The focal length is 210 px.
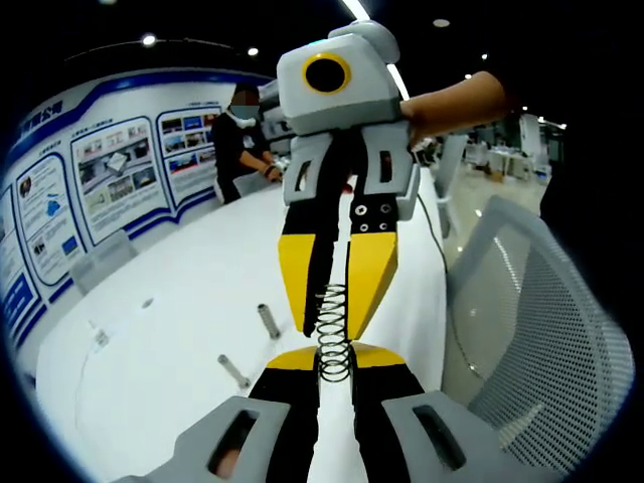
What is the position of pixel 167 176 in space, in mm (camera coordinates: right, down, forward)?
(-1682, -730, 1678)

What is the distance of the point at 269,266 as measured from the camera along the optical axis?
1.495ft

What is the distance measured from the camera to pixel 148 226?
1.559 metres

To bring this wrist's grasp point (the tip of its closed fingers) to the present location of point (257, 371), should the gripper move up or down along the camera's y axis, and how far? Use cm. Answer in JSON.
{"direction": "down", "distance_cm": 9.8}

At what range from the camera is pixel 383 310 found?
291 millimetres

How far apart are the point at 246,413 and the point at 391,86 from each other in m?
0.168

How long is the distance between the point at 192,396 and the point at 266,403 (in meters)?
0.241

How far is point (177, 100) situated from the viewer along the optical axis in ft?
4.965

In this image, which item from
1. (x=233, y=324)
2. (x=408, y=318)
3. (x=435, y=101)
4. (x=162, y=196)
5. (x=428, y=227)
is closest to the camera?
(x=435, y=101)

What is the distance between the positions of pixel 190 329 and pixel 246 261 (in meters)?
0.230

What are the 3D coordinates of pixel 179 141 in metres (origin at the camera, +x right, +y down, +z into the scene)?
(-1.631, -1.152, 1.710)

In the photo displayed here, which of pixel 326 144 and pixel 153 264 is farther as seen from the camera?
pixel 153 264

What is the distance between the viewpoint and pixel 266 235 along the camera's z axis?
62.0cm

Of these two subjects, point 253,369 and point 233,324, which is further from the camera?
point 233,324

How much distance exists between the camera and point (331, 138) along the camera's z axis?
129 millimetres

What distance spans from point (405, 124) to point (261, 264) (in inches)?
16.75

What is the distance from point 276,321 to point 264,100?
2.904 meters

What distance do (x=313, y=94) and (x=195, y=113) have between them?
273.2cm

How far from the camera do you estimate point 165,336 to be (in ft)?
0.909

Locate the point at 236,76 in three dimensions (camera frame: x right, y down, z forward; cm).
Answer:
(-133.3, -247.5, 216.6)

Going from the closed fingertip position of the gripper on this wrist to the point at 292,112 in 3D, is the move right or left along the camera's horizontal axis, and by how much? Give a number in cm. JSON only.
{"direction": "left", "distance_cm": 2.7}

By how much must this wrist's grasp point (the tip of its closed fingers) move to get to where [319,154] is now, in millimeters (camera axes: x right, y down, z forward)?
(-9, -117, 11)

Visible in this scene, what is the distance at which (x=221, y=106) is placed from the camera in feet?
6.885

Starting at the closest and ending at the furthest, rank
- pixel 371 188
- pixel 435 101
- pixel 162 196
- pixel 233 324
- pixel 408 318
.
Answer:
pixel 371 188, pixel 435 101, pixel 408 318, pixel 233 324, pixel 162 196

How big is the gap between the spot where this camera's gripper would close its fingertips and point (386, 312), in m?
0.191

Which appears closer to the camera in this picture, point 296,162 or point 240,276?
point 296,162

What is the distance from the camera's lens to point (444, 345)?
0.697 ft
